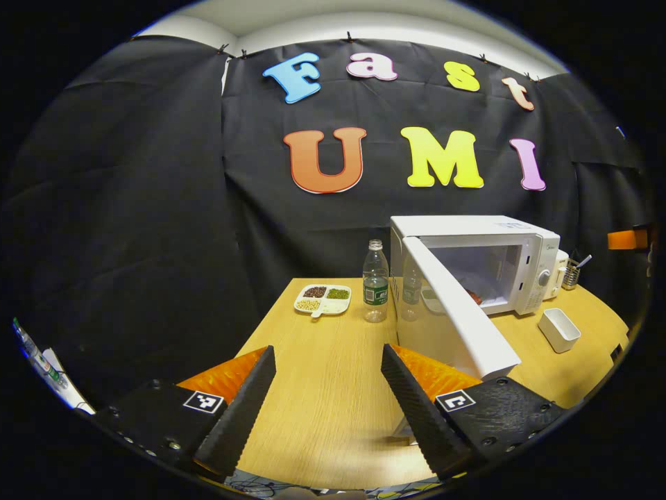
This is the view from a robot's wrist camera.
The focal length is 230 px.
**Question:** What's the distance to point 229,335 from the camera position? (Unit: metres) Answer in a sentence.
**Answer:** The z-distance from the camera to point 229,335 is 0.732 m.

**Question:** What's the distance to point 415,228 from the camera position? (Unit: metres) Answer in a sentence.
**Answer:** The z-distance from the camera to point 415,228 is 0.442 m.

**Question:** What's the distance to the microwave @ 494,236 from the camera position? (Unit: metres) Answer in a sentence.
**Answer:** The z-distance from the camera to the microwave @ 494,236 is 0.358 m.

**Question:** What's the distance to point 178,285 from the camera position? (Unit: metres) Answer in a sentence.
**Answer:** The z-distance from the camera to point 178,285 is 0.578 m.

**Question:** What's the distance to point 420,168 from the camera position? (Unit: metres) Answer in a sentence.
**Answer:** The z-distance from the camera to point 420,168 is 0.750 m.

**Question:** What's the distance to point 293,190 from the camera position? (Unit: metres) Answer in a sentence.
**Answer:** The z-distance from the camera to point 293,190 is 0.764 m.

**Question:** Identify the one closer to the camera: point 502,328 or point 197,159. Answer in a sentence.
**Answer:** Of point 502,328 and point 197,159, the shallower in depth is point 502,328.

**Question:** Please estimate how far the microwave @ 494,236 lies from point 293,190. (Unit: metres) Answer in a sentence.
**Answer:** The distance of the microwave @ 494,236 from point 293,190 is about 0.652 m.

